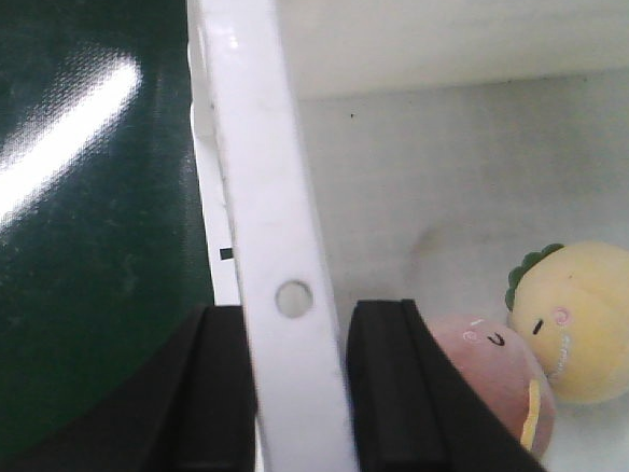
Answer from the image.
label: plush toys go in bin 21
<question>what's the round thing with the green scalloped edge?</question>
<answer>looks like a yellow plush toy</answer>
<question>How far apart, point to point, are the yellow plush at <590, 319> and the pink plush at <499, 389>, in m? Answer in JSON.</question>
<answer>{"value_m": 0.075}</answer>
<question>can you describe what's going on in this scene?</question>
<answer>a gripper with dark fingers is positioned over the white edge of what looks like a box or bin. two round soft-looking toys, one pink and one yellow, sit inside on the right. to the left is a dark green surface with a bright streak of glare.</answer>
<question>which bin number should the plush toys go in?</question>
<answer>bin 21</answer>
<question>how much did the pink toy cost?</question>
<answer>can't tell from a photo</answer>
